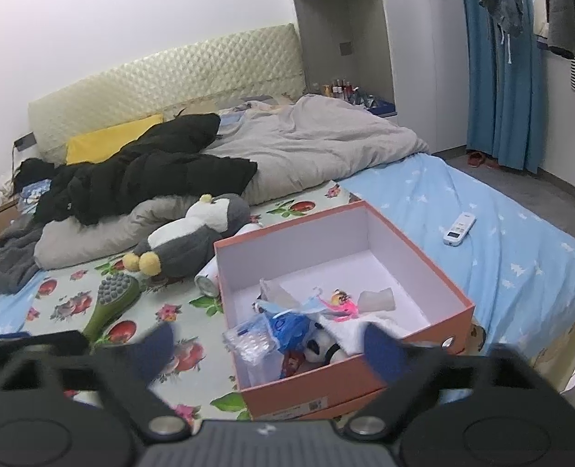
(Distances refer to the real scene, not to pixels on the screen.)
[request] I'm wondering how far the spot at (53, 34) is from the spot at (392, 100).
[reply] From the spot at (392, 100) to the spot at (53, 34) it is 2227 mm.
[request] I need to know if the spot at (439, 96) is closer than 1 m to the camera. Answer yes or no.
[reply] No.
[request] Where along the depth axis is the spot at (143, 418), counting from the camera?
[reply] The distance between the lens and the spot at (143, 418) is 55 mm.
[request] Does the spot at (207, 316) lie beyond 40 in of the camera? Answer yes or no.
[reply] No.
